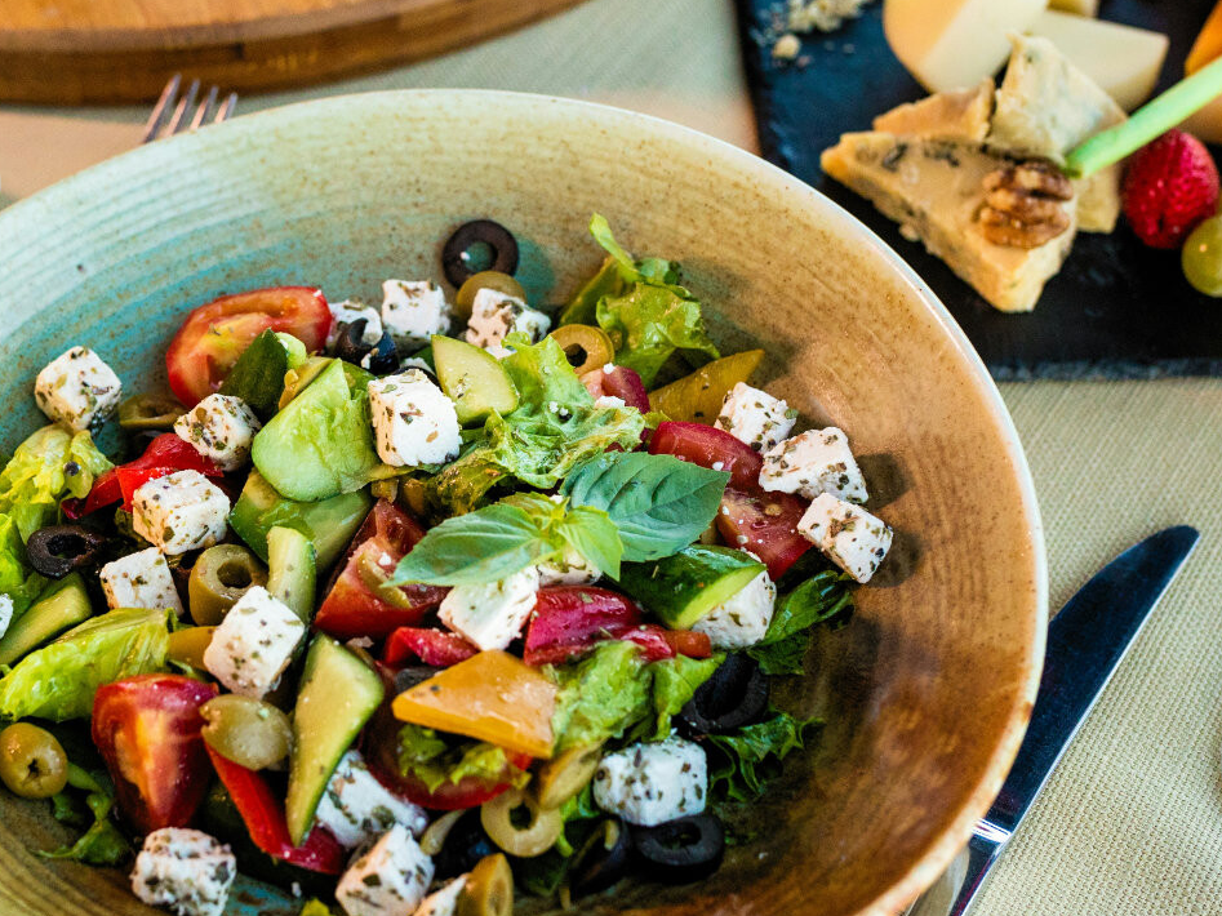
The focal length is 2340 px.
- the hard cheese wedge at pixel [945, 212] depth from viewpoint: 59 centimeters
